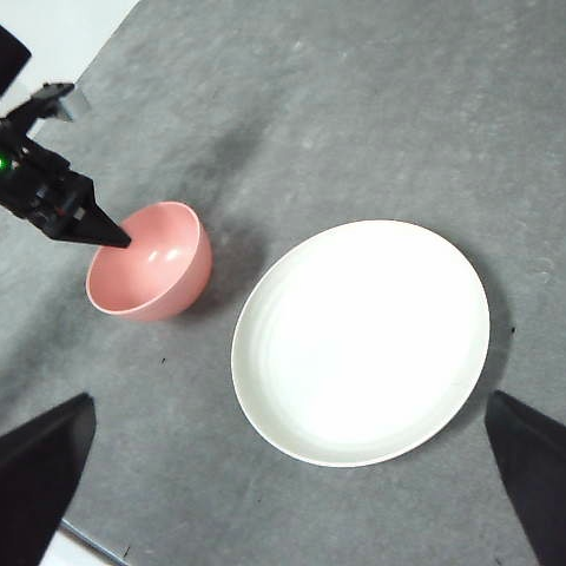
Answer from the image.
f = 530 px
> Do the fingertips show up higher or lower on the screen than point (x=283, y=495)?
higher
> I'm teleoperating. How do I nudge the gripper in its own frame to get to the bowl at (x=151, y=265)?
0.141m to the left / 0.109m down / 0.407m forward
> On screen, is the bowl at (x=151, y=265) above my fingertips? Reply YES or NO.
YES
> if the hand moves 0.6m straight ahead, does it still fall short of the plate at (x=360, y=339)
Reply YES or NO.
NO
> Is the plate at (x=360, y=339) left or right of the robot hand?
right
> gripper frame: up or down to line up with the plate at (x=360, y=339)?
down
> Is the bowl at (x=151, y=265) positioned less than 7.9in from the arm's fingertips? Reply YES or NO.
NO
